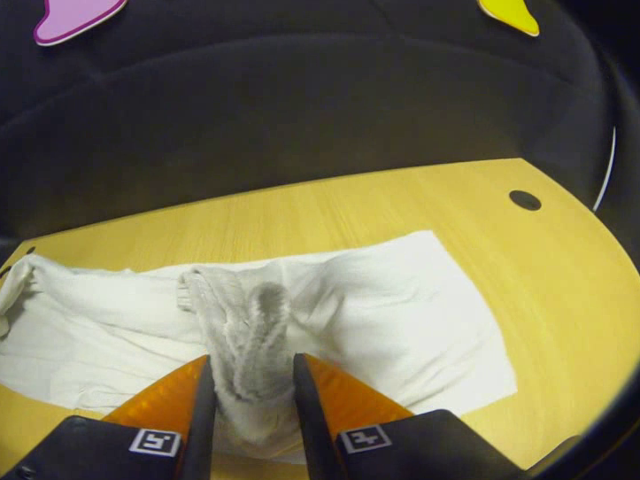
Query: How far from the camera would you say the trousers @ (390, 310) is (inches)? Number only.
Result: 7.5
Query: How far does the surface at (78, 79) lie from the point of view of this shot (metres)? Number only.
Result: 0.179
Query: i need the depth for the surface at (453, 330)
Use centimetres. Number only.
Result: 18.4
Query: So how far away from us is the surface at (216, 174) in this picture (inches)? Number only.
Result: 14.2
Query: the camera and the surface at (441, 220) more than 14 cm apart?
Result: Yes
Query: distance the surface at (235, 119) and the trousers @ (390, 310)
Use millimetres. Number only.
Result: 285
